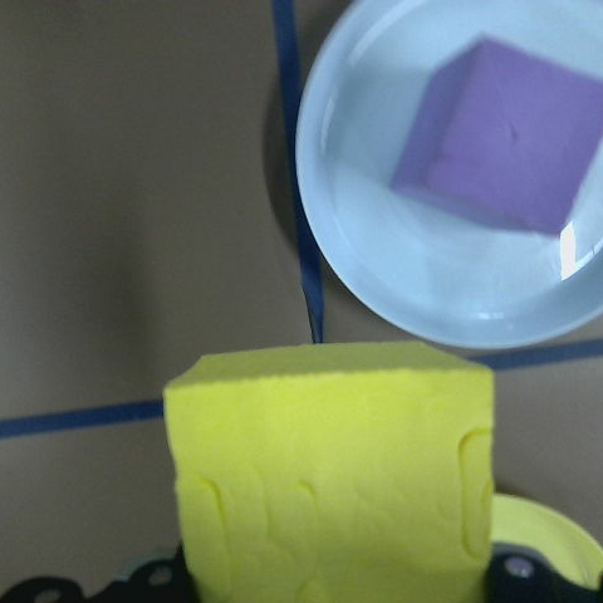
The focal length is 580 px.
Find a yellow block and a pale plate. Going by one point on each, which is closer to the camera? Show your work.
Yellow block: pixel (333, 471), depth ≈ 10.9 cm
Pale plate: pixel (577, 250), depth ≈ 29.2 cm
Compare the depths: 10.9 < 29.2
Closer: yellow block
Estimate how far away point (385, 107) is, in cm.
27.9
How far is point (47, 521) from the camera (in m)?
0.311
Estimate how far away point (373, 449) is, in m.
0.108
